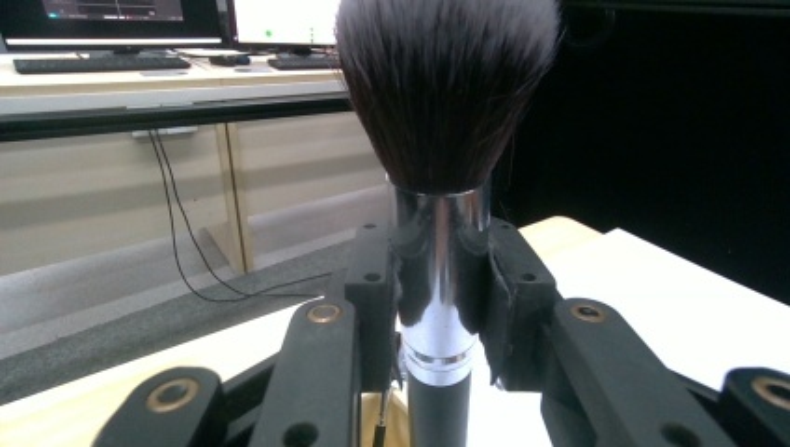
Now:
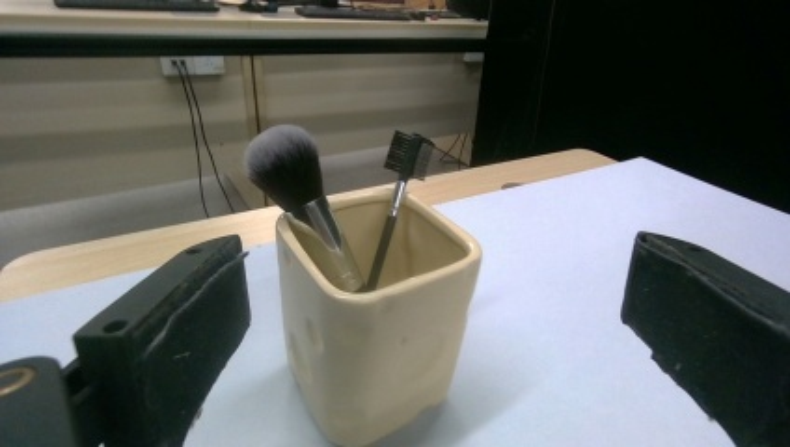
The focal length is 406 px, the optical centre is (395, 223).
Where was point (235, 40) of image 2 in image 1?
[207, 109]
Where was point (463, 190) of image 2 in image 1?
hidden
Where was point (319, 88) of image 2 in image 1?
[294, 137]
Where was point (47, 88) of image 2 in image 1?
[7, 157]
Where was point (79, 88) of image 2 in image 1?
[42, 155]
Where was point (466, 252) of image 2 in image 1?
out of view
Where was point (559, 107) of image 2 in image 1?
[533, 150]
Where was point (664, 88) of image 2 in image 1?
[631, 137]
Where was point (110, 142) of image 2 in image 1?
[77, 206]
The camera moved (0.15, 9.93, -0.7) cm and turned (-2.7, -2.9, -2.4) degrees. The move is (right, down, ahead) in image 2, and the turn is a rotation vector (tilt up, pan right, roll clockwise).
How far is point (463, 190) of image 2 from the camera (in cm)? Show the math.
Same point in image 1: hidden, so can't triangulate
Estimated depth: about 53.4 cm
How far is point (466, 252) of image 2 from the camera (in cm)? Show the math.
Same point in image 1: out of view, so can't triangulate
Estimated depth: about 19.5 cm
